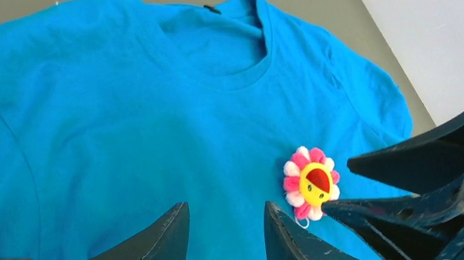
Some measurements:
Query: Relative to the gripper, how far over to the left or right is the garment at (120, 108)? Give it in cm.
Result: 7.3 cm to the left
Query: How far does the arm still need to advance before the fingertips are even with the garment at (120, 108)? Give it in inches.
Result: ~3.3 in
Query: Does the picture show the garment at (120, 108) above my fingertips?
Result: yes
